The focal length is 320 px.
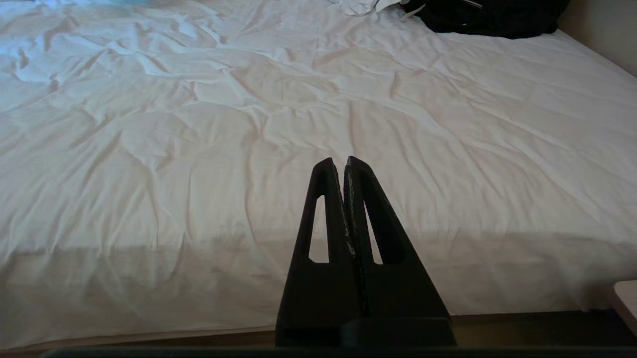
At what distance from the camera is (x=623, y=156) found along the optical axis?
52.2 cm

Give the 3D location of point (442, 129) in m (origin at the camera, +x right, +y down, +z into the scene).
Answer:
(0.217, -0.089, 0.567)

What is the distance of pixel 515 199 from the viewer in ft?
1.565

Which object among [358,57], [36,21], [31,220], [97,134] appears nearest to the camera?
[31,220]

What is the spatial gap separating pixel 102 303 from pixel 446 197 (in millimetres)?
538

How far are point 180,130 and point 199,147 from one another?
7.1 centimetres

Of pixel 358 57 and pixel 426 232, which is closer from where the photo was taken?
pixel 426 232

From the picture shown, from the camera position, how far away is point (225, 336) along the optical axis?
53.9 centimetres

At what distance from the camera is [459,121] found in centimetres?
58.4

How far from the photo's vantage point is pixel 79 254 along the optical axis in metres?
0.433

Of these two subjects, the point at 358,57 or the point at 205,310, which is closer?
the point at 205,310

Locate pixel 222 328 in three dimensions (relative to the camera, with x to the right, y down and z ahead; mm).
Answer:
(-160, 246, 525)

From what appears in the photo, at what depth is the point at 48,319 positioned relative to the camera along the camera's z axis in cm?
49.0

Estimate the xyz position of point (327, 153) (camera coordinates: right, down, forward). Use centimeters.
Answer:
(1.2, -4.2, 51.7)

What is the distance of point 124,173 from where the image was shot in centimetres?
49.4

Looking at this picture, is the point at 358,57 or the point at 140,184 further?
the point at 358,57

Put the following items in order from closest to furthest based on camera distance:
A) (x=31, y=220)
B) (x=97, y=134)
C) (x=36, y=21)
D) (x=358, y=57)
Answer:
1. (x=31, y=220)
2. (x=97, y=134)
3. (x=358, y=57)
4. (x=36, y=21)

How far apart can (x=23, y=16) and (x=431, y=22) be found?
1.253m

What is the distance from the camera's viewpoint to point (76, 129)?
1.887ft

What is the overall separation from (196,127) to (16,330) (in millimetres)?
419

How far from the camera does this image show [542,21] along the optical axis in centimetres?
89.5

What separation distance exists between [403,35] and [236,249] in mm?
762

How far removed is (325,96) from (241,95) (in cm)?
17.3
